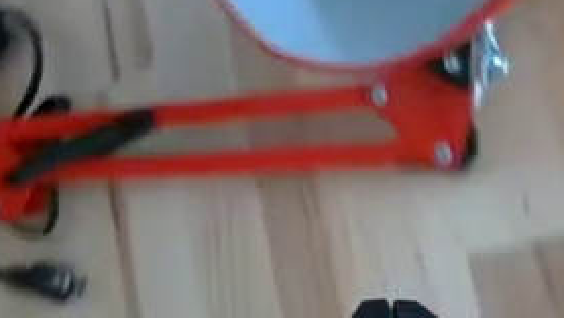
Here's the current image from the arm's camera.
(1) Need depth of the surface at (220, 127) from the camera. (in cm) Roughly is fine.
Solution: The surface at (220, 127) is at a depth of 32 centimetres.
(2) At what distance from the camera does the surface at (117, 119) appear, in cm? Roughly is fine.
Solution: From the lens, the surface at (117, 119) is about 33 centimetres away.
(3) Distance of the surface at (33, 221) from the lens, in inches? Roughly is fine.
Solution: The z-distance from the camera to the surface at (33, 221) is 15 inches.
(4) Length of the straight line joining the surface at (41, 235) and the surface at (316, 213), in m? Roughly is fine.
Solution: The actual distance between the surface at (41, 235) and the surface at (316, 213) is close to 0.17 metres.
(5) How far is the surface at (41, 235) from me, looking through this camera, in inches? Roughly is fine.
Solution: Seen from the camera, the surface at (41, 235) lies at a depth of 14 inches.
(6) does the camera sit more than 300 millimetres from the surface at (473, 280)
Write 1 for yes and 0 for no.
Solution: 0
